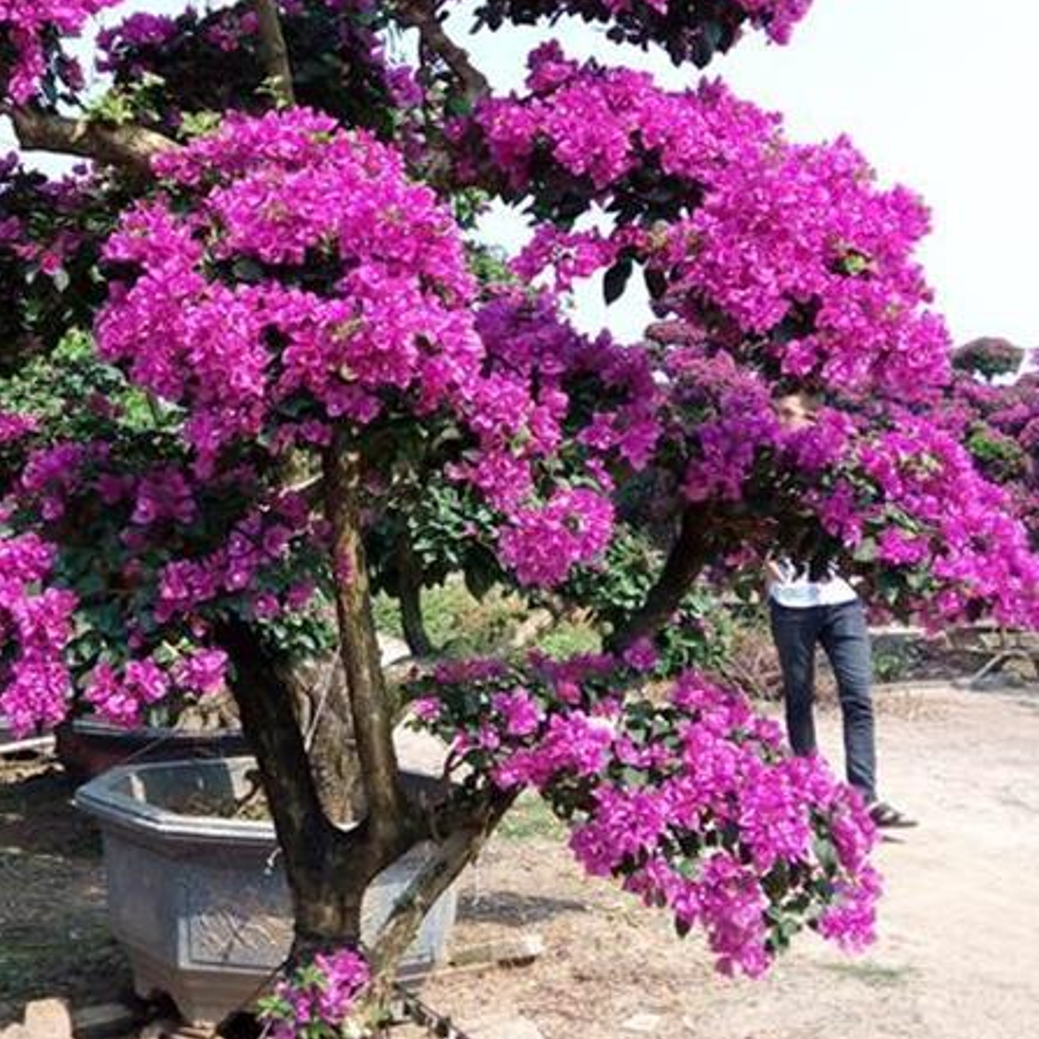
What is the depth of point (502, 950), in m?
5.92
